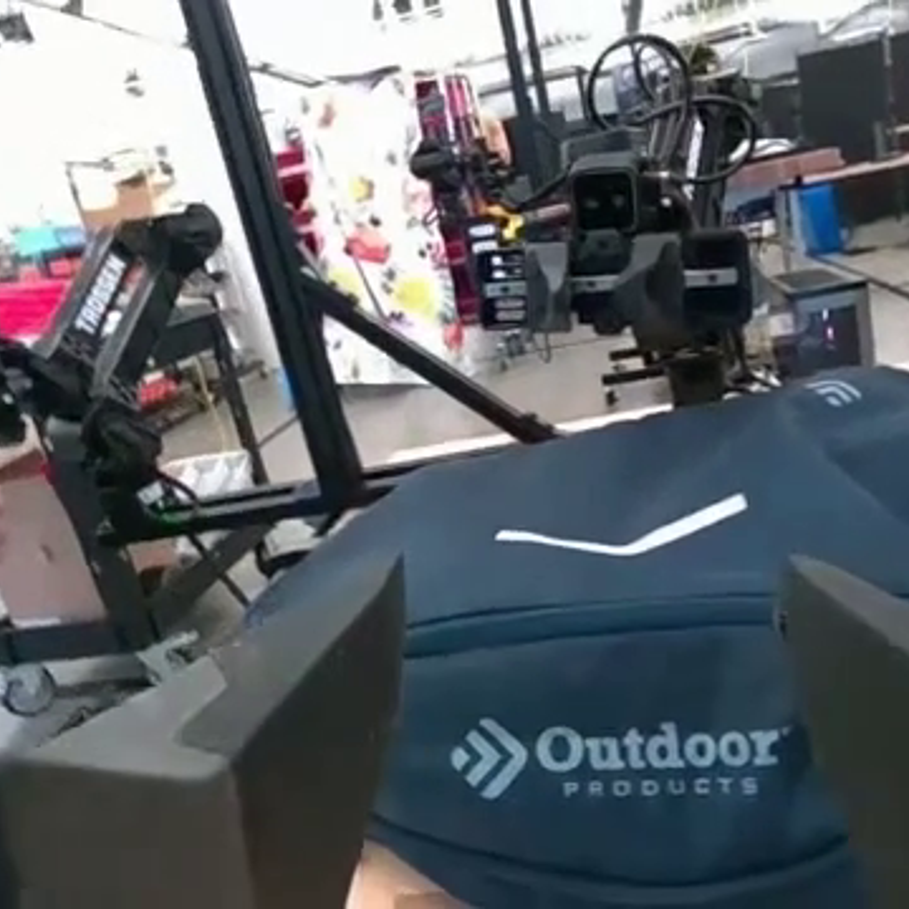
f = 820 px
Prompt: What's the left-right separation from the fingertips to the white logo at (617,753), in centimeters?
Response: Right 2.2 cm.

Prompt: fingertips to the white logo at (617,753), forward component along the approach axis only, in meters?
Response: Around 0.135 m.

